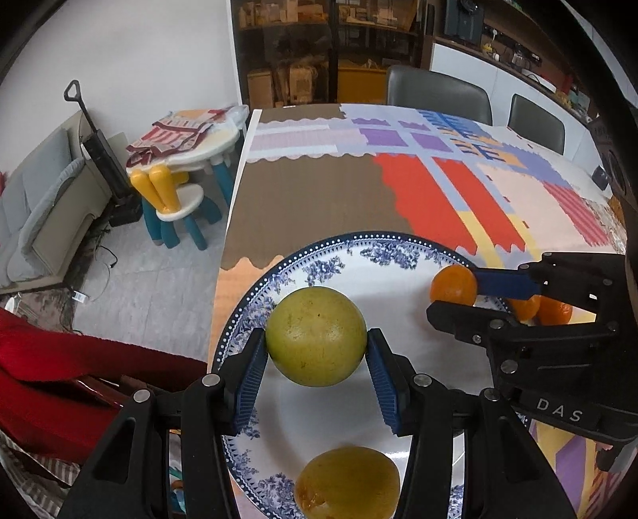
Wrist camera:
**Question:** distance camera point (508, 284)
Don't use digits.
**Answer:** five inches

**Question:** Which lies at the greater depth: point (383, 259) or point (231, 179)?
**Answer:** point (231, 179)

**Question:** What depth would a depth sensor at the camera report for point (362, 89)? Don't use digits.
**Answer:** thirty-five inches

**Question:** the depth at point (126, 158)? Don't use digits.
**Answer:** forty-six inches

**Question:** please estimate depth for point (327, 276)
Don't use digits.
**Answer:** seven inches

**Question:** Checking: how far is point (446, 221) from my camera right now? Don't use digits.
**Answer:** nine inches

